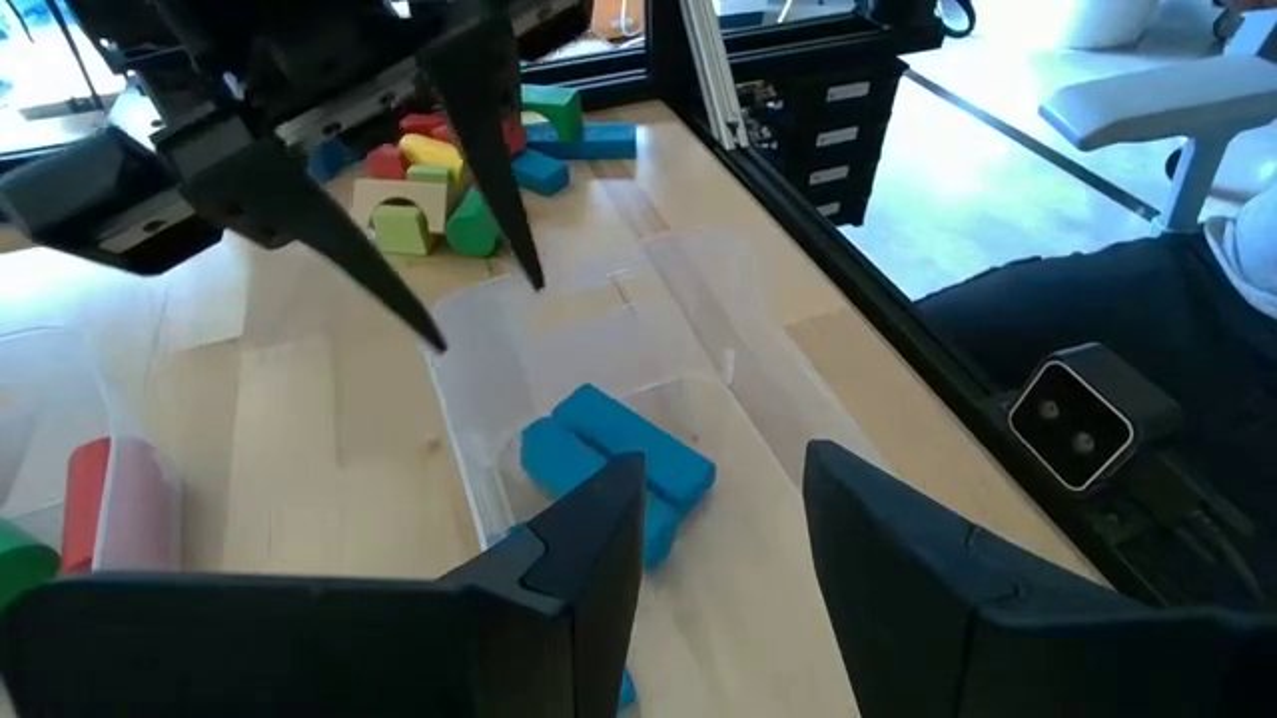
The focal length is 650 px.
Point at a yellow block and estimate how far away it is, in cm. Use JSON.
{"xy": [431, 152], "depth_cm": 44.0}
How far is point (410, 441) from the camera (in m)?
0.307
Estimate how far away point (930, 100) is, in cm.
219.1
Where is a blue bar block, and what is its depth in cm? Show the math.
Location: (561, 461)
Edge pixels: (537, 483), (573, 435)
Span in the image = sqrt((573 - 537)^2 + (483 - 435)^2) = 60 px
Real span ≈ 2.5 cm
Distance from the camera = focal length * real span / span in the image = 650 * 2.5 / 60 = 27.1 cm
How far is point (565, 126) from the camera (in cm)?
46.6
